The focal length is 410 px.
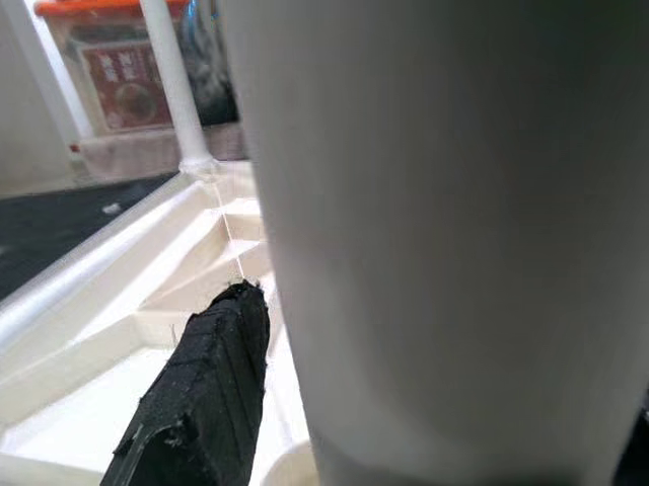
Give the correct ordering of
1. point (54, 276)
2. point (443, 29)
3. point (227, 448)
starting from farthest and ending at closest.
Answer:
1. point (54, 276)
2. point (227, 448)
3. point (443, 29)

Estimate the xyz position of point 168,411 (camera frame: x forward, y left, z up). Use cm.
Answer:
(6.1, 2.3, -2.5)

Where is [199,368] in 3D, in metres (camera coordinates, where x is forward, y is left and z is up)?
(0.068, 0.020, -0.021)

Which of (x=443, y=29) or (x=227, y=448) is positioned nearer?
(x=443, y=29)

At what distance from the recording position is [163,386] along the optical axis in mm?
67

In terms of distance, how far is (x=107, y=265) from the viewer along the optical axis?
0.312m

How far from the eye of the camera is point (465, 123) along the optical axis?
52 mm

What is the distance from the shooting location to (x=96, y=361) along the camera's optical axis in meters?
0.239

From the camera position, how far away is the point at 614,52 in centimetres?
5.0

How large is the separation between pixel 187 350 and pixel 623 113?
0.075 m

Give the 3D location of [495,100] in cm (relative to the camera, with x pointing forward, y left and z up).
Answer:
(5.1, -2.1, 1.7)

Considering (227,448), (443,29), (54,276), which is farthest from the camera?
(54,276)

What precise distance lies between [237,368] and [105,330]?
0.207m

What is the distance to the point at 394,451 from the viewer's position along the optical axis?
0.066 m

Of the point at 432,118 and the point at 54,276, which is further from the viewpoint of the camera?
the point at 54,276

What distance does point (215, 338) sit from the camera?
0.245ft

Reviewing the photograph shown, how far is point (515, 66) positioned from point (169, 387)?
67 mm

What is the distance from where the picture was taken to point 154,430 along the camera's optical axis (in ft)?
0.193

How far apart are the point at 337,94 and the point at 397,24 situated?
0.036ft

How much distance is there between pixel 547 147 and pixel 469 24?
0.018 meters

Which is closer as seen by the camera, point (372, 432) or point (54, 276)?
point (372, 432)

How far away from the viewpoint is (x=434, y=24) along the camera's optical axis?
4.9 centimetres

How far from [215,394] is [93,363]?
0.688 ft
